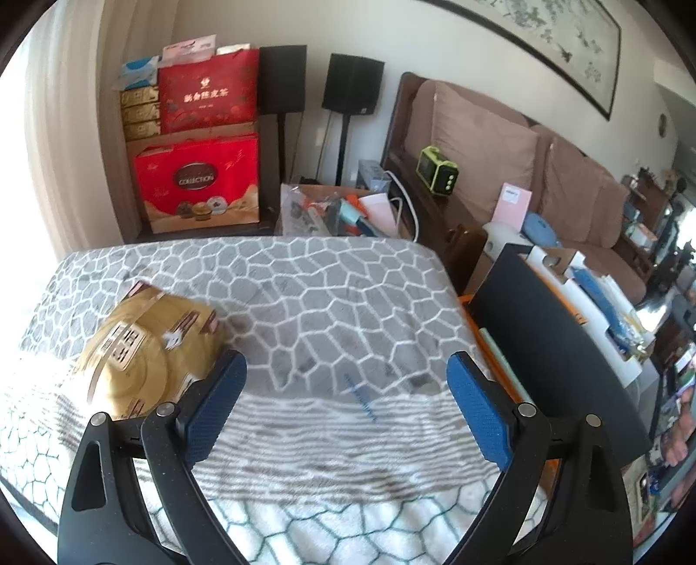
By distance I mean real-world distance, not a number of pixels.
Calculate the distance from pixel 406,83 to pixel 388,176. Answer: 429 millimeters
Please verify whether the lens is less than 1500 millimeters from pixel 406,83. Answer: yes
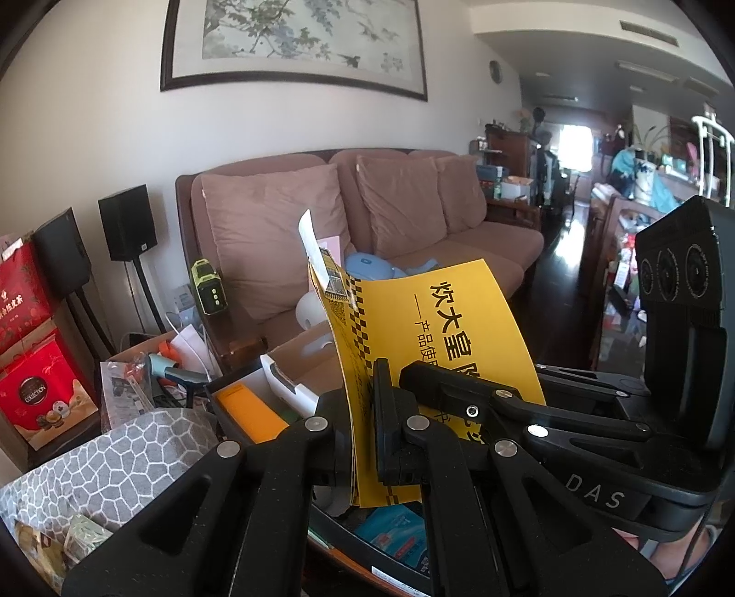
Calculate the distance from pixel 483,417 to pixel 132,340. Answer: 1171 millimeters
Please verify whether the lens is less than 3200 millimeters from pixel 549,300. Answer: yes
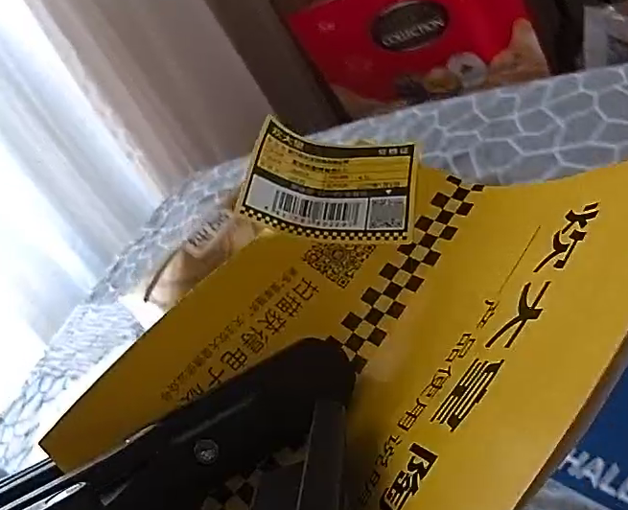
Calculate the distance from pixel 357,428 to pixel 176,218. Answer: 478 millimeters
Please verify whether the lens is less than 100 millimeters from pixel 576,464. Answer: no
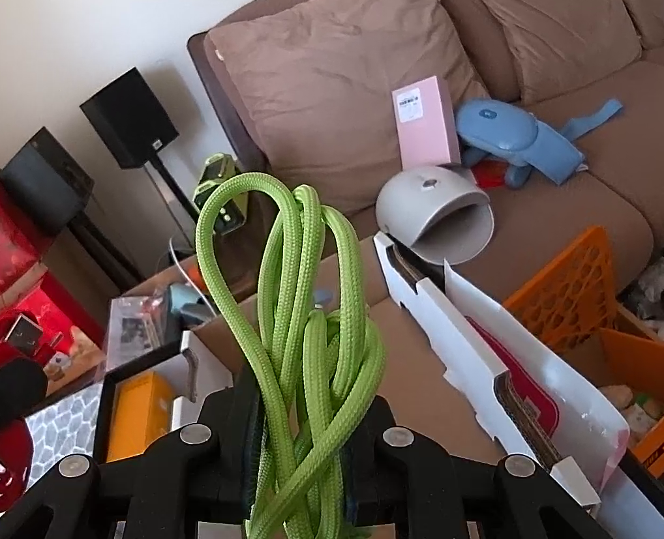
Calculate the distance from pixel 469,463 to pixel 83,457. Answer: 84 millimeters
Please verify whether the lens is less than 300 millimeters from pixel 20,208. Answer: no
